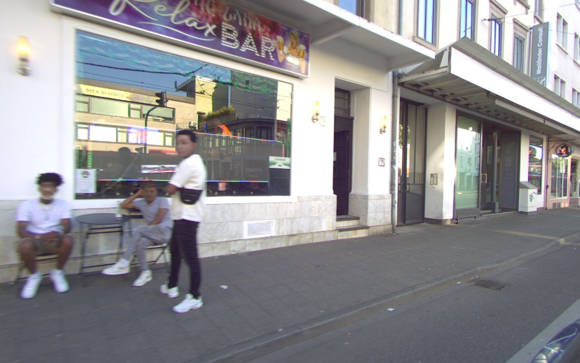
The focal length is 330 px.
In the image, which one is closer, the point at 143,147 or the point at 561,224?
the point at 143,147

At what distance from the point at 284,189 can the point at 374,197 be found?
2.63 meters

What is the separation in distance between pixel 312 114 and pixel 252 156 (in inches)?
65.5

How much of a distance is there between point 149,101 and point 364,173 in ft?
22.0

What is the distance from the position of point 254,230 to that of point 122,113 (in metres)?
6.30

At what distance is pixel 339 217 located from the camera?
24.7 ft

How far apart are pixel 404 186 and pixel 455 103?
9.90 ft

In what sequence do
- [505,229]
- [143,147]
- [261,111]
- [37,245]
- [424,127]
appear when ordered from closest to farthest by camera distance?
[37,245] < [143,147] < [261,111] < [505,229] < [424,127]

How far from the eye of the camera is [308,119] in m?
6.61

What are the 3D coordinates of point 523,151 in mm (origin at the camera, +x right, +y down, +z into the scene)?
(9740, -1207, 13742)

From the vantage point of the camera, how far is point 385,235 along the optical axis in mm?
7731

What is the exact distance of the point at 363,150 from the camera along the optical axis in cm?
795

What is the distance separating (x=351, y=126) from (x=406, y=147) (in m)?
3.76

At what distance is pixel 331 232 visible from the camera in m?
6.89

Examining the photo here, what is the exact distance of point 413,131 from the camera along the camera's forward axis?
10.8 metres

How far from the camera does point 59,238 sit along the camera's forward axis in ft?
11.6

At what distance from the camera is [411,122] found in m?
10.9

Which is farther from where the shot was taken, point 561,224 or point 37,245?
point 561,224

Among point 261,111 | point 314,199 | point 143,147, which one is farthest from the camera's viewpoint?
point 261,111

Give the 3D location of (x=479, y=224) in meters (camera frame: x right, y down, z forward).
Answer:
(5.81, 1.25, 10.08)

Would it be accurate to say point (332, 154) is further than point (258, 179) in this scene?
Yes

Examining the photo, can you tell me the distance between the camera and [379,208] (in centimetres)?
795

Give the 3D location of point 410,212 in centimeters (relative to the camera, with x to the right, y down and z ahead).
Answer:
(392, 98, 1067)
